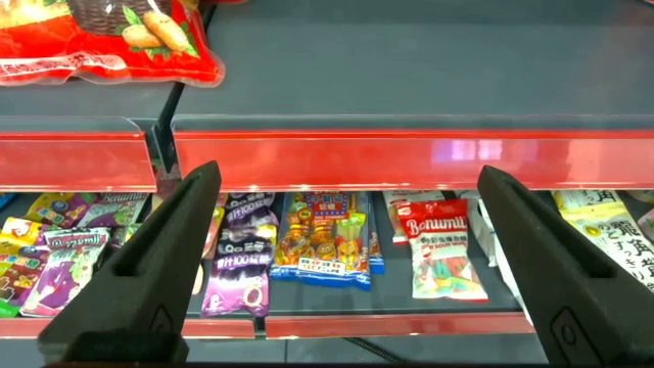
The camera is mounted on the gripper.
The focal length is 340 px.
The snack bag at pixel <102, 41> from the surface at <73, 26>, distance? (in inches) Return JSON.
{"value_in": 0.7}
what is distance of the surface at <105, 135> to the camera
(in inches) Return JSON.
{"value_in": 7.8}
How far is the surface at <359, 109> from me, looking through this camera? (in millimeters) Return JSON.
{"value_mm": 207}
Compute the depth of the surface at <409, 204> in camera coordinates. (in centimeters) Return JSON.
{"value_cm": 60.3}
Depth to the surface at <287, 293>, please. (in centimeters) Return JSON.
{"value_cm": 52.5}
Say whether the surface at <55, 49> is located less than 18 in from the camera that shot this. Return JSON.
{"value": true}
